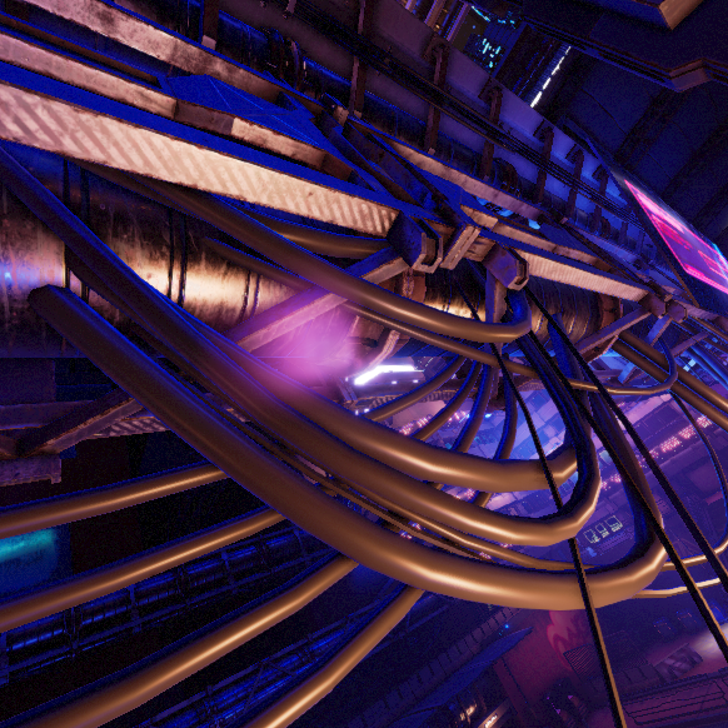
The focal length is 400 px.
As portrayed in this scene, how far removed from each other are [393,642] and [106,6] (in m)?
27.8

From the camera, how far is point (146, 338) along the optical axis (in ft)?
7.68

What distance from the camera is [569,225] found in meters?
7.60

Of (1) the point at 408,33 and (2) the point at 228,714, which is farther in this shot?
(2) the point at 228,714

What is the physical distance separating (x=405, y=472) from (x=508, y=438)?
216 centimetres

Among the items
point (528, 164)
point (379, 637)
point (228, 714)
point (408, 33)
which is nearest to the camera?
point (379, 637)

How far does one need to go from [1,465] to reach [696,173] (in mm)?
19227

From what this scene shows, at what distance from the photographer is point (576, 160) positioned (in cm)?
945

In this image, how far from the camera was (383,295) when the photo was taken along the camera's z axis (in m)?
2.05

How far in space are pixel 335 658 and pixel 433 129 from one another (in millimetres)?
6742

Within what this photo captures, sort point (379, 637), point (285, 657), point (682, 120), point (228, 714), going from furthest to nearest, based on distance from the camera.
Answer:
1. point (285, 657)
2. point (228, 714)
3. point (682, 120)
4. point (379, 637)

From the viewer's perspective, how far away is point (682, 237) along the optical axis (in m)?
11.2

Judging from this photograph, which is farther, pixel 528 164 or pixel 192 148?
pixel 528 164

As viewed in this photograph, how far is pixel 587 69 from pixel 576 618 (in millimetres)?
36033

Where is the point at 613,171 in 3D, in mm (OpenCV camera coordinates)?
(5421, -4194, 8847)

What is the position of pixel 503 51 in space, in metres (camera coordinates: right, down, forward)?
(24.92, -56.15, 72.24)

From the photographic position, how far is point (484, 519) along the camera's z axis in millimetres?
1662

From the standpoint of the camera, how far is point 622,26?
3.94 meters

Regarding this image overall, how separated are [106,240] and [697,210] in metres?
20.9

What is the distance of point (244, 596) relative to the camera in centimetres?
4020

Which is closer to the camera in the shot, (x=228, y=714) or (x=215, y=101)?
(x=215, y=101)

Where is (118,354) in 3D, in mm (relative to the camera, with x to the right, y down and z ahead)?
(-1197, -47, 1912)

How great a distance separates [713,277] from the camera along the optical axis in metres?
11.2
